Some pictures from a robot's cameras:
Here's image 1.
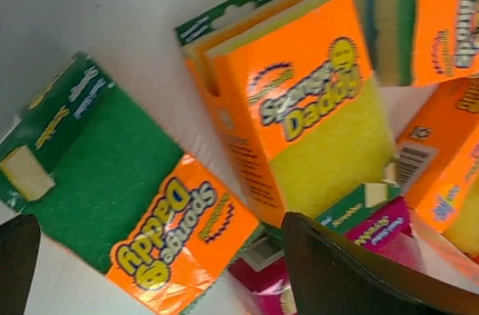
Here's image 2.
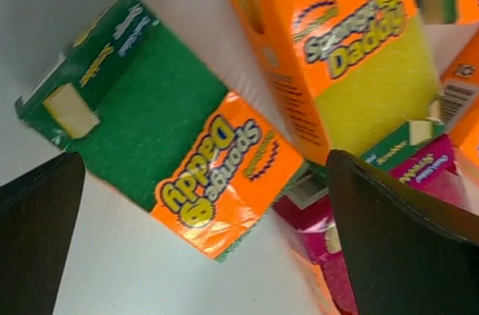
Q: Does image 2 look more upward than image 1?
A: no
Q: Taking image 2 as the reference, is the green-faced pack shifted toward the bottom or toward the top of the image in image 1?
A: toward the bottom
